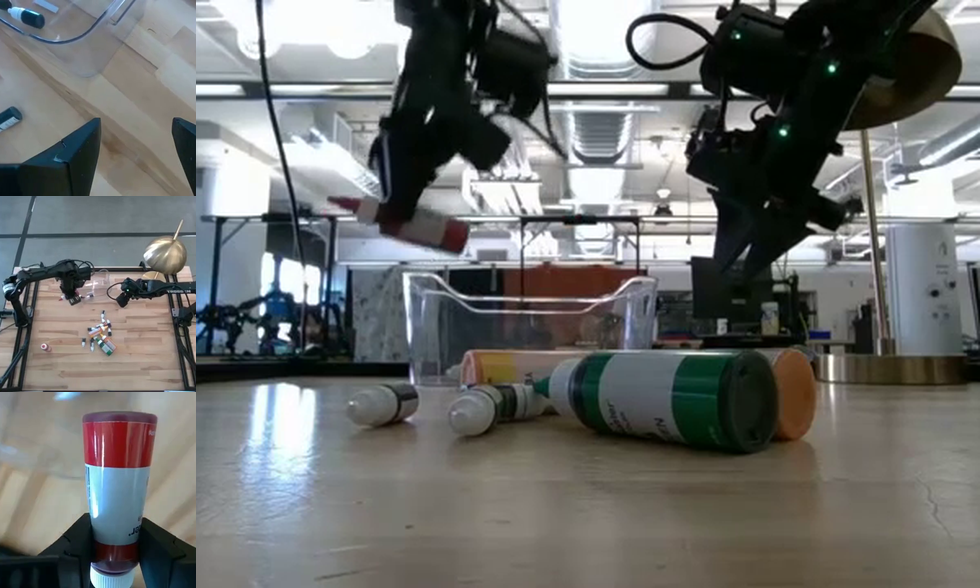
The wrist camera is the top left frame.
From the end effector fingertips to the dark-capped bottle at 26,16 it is 8.8 in.
